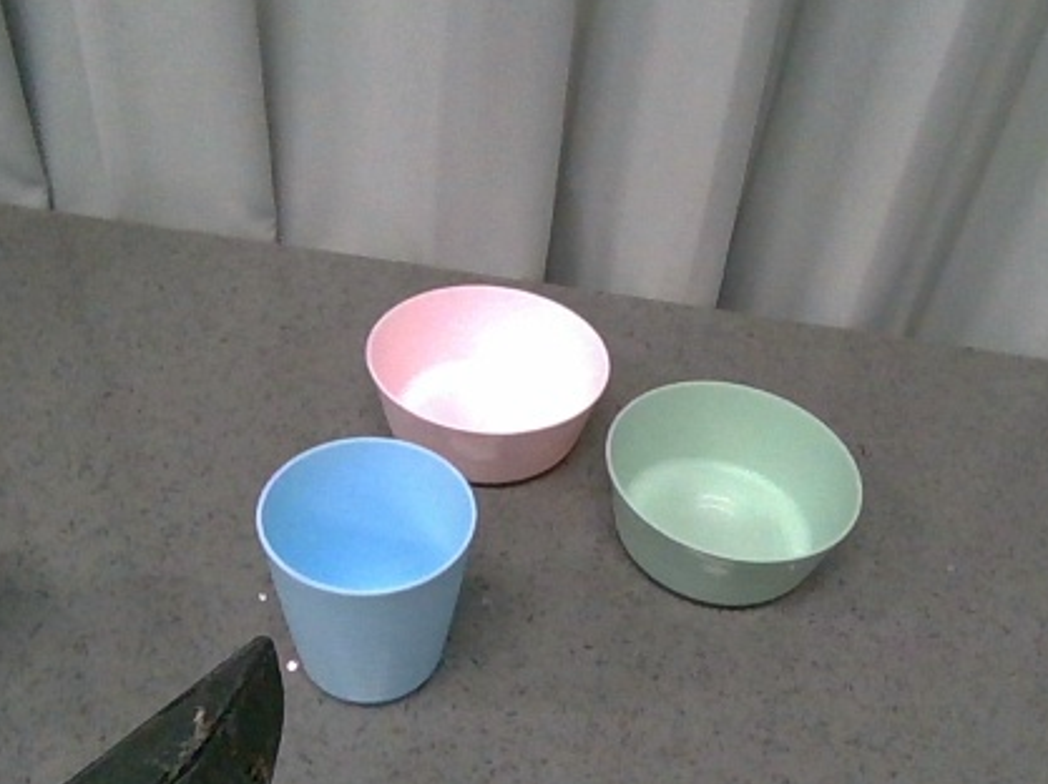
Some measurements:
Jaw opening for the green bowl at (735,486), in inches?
4.5 inches.
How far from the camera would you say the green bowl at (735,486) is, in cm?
50.9 centimetres.
